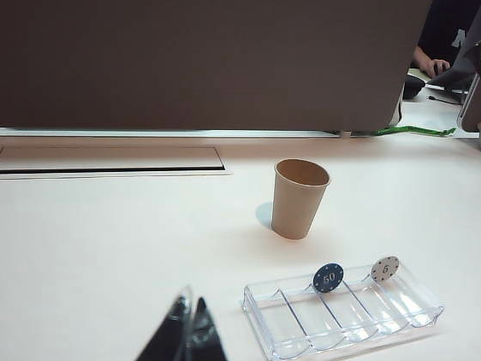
Camera view: the tray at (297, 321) left or right of the gripper? Tell me briefly.
Right for the tray.
How far left or right should I steer the arm to line up with the blue chip at (329, 276)? Tell me briefly.
Just about 12 centimeters right.
How far should the hand move laterally to line up with the cup at (299, 216)? Tell me briefly.
Something like 10 centimeters right.
